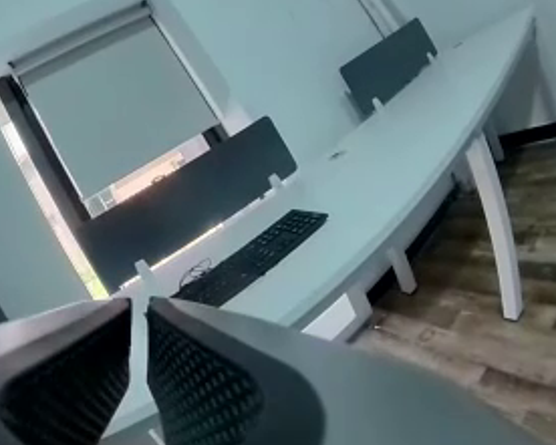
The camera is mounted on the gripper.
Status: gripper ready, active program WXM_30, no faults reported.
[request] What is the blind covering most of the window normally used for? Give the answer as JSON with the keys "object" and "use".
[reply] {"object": "window blind", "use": "blocking sunlight and giving privacy"}
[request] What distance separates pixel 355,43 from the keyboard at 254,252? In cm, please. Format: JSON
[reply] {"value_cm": 132.5}
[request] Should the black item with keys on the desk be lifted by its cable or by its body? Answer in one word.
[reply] Body
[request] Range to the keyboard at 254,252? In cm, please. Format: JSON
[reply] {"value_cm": 71.4}
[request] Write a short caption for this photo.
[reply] Long white desk by a window
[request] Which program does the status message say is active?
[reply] The active program is WXM_30.
